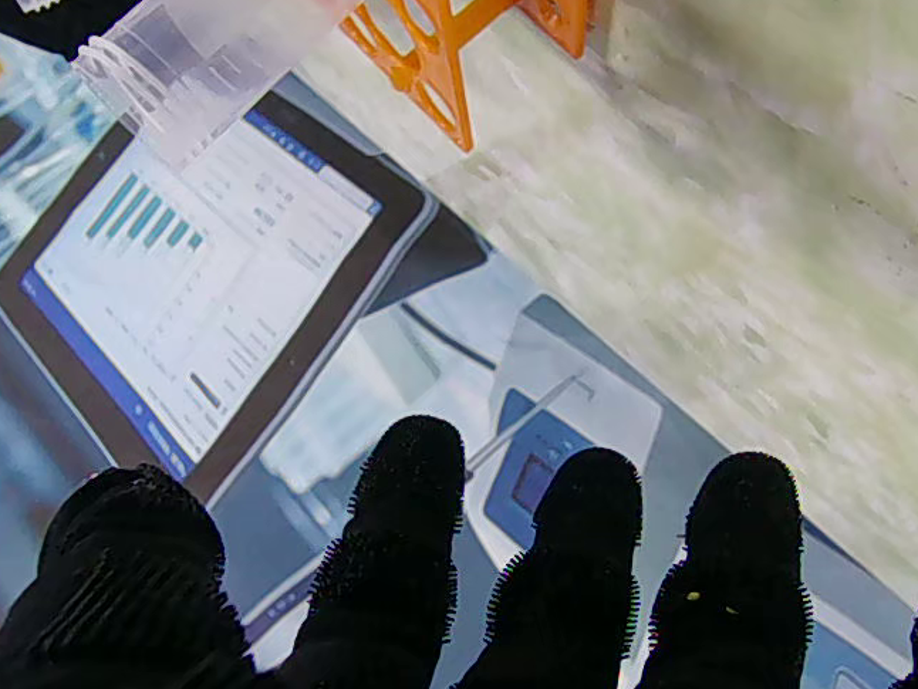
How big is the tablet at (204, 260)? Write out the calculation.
Physical span ≈ 37.9 cm
Endpoints: (83, 419), (312, 120)
Apparent span = √((312 - 83)² + (419 - 120)²) = 377 px
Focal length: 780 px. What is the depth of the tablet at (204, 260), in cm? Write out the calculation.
Distance = focal length × physical span / apparent span = 780 × 37.9 / 377 = 78.4 cm
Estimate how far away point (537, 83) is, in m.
0.303
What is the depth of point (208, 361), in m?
0.727
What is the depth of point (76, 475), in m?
0.709
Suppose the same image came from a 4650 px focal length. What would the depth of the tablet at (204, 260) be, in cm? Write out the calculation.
Distance = focal length × physical span / apparent span = 4650 × 37.9 / 377 = 467.5 cm
